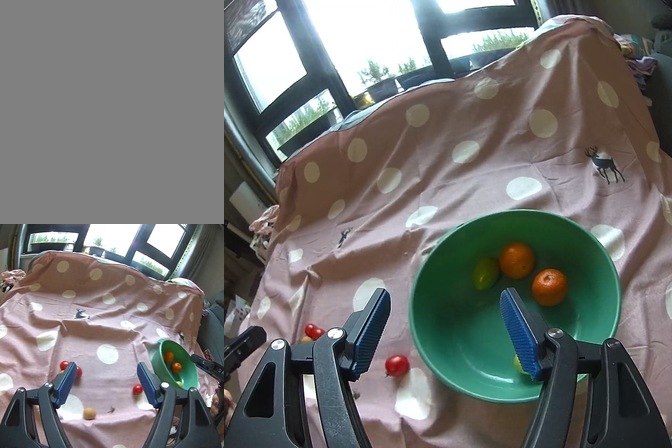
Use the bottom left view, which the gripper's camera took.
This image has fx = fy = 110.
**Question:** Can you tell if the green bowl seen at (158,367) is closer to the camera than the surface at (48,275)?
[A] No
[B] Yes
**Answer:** [B]

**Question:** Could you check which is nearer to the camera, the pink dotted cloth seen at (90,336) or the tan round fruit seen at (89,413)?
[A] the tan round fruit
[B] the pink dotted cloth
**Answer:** [A]

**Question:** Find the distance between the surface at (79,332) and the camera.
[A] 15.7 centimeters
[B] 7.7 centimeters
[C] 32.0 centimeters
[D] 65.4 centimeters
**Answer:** [C]

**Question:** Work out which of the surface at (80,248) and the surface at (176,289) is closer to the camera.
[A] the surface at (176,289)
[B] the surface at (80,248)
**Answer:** [A]

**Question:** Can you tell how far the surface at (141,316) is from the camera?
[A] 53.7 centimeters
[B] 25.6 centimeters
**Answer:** [A]

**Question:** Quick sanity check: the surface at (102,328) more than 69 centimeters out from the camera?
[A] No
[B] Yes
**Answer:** [A]

